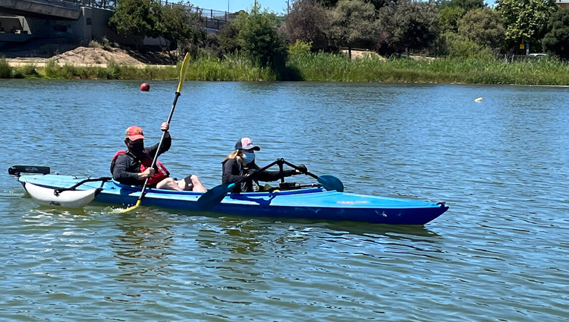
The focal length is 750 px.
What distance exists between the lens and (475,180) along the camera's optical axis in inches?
577

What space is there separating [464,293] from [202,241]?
11.7 ft

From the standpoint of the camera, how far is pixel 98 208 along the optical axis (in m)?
11.5

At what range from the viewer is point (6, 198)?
12.2 metres

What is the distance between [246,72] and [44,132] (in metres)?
26.8

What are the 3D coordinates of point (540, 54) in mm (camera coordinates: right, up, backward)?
(22946, 9574, -67312)

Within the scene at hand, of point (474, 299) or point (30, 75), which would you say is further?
point (30, 75)

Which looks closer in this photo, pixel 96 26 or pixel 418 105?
pixel 418 105

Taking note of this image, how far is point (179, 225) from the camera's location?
34.8 ft

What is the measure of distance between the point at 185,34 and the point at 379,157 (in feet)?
136

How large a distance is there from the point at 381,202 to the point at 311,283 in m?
2.45

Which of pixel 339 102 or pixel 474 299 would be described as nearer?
pixel 474 299

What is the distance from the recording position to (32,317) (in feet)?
23.1

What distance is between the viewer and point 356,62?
49.6 metres

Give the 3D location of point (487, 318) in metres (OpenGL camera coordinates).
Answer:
(1.96, -1.52, -7.26)

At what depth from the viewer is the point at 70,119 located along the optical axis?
23.7 meters

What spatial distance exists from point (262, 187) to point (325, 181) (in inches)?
40.0

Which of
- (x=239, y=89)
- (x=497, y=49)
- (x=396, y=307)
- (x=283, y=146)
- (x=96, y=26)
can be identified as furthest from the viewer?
(x=497, y=49)

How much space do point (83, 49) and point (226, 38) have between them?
12.0 metres

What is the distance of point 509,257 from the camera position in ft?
30.6

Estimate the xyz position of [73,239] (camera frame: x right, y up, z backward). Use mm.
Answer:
(-2773, -1031, -9852)

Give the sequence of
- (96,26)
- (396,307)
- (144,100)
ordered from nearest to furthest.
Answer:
(396,307) < (144,100) < (96,26)

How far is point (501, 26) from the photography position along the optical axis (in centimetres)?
6931
